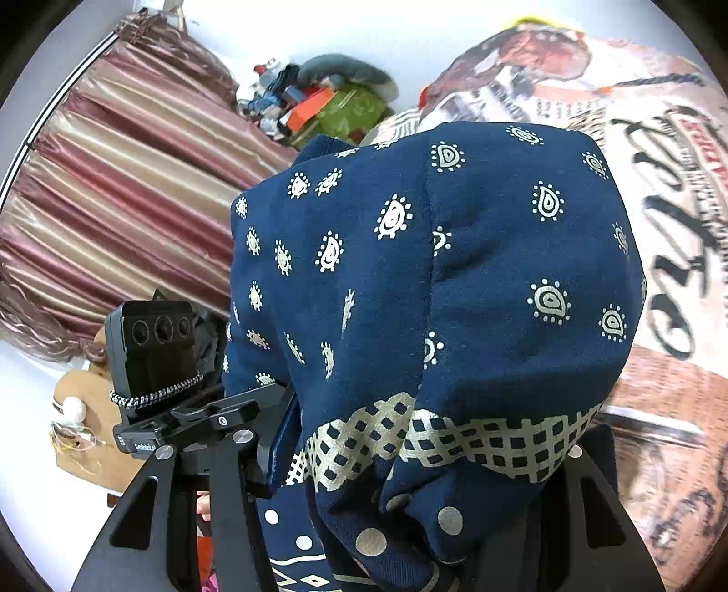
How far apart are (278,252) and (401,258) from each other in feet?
0.14

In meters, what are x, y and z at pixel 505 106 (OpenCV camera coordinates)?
(0.241, -0.346, 0.348)

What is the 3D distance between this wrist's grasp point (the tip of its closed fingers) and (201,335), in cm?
142.0

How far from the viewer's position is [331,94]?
3.845 feet

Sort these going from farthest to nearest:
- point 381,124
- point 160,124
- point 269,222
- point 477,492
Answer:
point 160,124, point 381,124, point 269,222, point 477,492

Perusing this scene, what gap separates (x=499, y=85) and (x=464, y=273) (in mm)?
548

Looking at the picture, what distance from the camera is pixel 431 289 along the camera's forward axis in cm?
6.3

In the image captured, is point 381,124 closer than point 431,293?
No

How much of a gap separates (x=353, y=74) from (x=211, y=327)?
1.54 metres

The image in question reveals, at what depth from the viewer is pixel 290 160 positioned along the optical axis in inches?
61.48

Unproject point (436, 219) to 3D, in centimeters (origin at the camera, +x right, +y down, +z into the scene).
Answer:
(1.6, -2.0, 6.1)

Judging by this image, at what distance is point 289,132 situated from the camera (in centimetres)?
132.6

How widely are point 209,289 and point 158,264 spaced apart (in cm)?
38.0

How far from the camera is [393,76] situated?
3.846ft

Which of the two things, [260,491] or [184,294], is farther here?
[184,294]

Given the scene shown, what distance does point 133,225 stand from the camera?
117.3 cm

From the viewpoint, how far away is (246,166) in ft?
4.83

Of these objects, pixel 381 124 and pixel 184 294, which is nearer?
pixel 381 124

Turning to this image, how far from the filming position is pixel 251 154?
1.44m

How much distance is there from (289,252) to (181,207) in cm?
170.2

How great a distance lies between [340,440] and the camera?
0.07 meters

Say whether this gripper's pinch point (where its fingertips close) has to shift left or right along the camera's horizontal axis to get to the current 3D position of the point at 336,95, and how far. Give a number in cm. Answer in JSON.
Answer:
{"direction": "left", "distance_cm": 16.5}

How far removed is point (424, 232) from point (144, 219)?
180.7 centimetres

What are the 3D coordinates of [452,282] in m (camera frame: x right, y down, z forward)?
(0.019, -0.005, 0.061)

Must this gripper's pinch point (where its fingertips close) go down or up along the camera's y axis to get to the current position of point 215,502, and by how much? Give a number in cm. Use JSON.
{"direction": "down", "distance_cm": 1.9}

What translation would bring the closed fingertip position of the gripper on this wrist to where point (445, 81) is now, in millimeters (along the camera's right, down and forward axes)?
(170, -528, 317)

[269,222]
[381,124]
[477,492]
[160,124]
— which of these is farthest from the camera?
[160,124]
